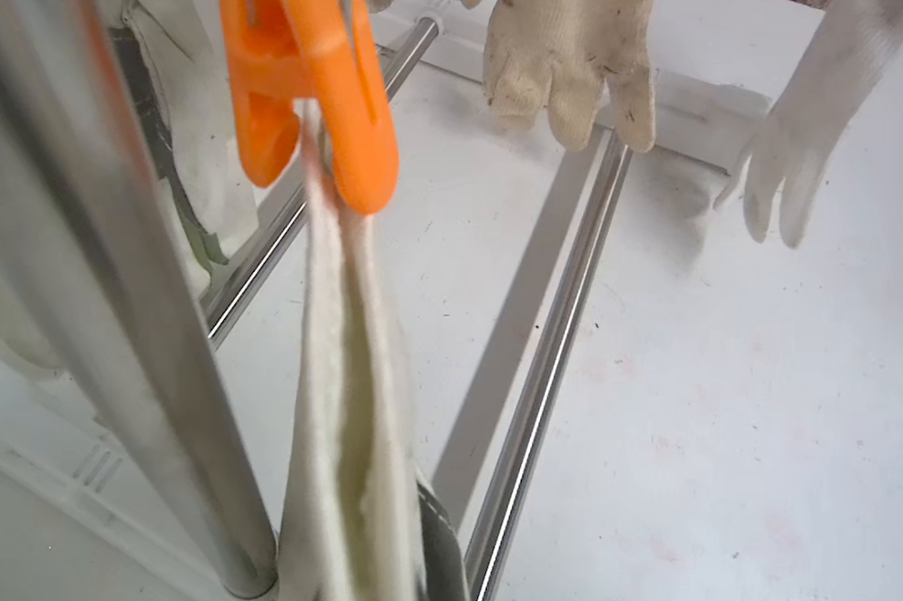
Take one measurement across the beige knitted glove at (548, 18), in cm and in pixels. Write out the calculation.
Real span ≈ 8.8 cm
Edge pixels: (489, 18), (650, 18)
Apparent span = 650 − 489 = 161 px
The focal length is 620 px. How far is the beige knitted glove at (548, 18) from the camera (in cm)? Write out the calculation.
Distance from the camera = focal length × real span ÷ apparent span = 620 × 8.8 ÷ 161 = 33.9 cm
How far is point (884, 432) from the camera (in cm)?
32.1
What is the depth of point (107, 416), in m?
0.101
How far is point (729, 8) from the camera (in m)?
0.552
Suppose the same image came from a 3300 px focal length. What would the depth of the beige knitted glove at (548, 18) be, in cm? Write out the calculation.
Distance from the camera = focal length × real span ÷ apparent span = 3300 × 8.8 ÷ 161 = 180.4 cm
